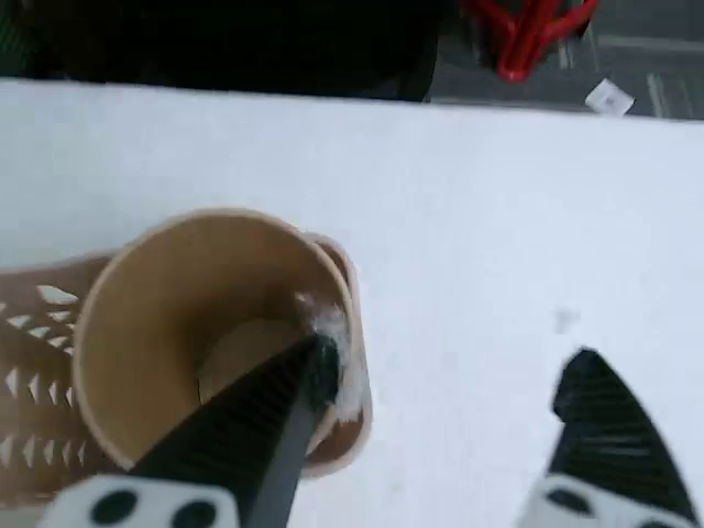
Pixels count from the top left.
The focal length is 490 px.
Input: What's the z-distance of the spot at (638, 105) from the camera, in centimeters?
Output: about 126.3 centimeters
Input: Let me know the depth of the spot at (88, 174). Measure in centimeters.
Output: about 33.0 centimeters
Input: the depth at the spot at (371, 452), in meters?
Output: about 0.289 meters
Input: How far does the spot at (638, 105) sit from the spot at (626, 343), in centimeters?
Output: about 118.5 centimeters
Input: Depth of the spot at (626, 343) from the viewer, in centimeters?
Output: about 31.0 centimeters
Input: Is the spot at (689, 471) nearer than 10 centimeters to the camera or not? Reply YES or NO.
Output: NO
